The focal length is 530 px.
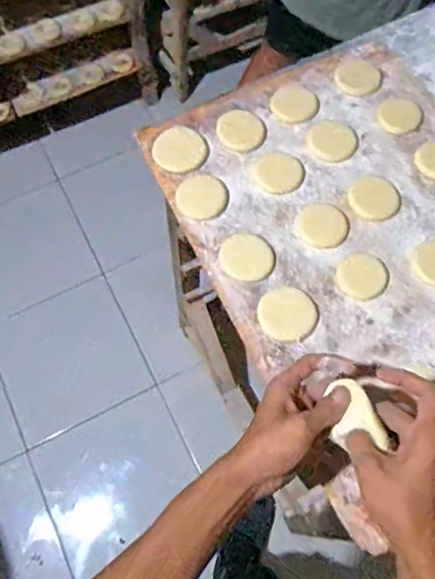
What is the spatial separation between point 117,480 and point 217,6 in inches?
57.67

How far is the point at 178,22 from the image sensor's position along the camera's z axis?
1.57 meters

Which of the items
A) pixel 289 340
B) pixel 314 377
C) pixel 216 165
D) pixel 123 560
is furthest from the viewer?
pixel 216 165

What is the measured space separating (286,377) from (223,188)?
30.3 centimetres

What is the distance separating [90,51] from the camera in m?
1.53

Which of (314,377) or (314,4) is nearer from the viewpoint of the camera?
(314,377)

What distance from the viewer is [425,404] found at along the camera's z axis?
1.448 ft

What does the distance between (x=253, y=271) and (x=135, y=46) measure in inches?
47.74

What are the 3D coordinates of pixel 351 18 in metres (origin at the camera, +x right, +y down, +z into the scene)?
(0.260, -0.527, 1.026)

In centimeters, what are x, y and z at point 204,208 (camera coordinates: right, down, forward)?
(-1.8, -10.7, 69.0)

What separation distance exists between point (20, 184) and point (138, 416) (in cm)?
86.1

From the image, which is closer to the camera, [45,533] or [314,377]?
[314,377]

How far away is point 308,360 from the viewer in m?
0.51

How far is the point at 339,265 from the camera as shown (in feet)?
2.18

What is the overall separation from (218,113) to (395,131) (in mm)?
248

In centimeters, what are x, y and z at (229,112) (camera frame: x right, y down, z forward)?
(1.6, -24.7, 73.1)

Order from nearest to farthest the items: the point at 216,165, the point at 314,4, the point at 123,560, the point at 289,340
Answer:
the point at 123,560
the point at 289,340
the point at 216,165
the point at 314,4

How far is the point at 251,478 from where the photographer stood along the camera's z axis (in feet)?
1.49

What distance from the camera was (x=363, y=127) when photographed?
2.421ft

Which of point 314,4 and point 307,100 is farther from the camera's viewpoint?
point 314,4

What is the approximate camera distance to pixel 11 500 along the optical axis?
1495 mm

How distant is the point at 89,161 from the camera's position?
1758 millimetres

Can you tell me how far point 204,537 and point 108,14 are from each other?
4.745ft
